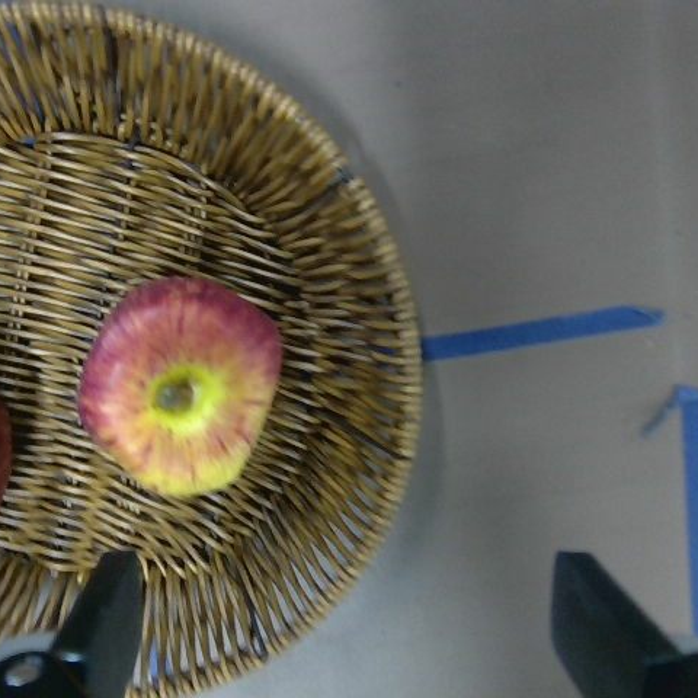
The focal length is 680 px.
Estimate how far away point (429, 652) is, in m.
0.320
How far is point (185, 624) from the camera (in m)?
0.284
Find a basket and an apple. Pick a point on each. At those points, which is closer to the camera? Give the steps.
Basket: pixel (18, 163), depth ≈ 26.5 cm
Apple: pixel (182, 364), depth ≈ 21.9 cm
Compare the depths: 21.9 < 26.5
Closer: apple
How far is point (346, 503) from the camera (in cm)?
26.8
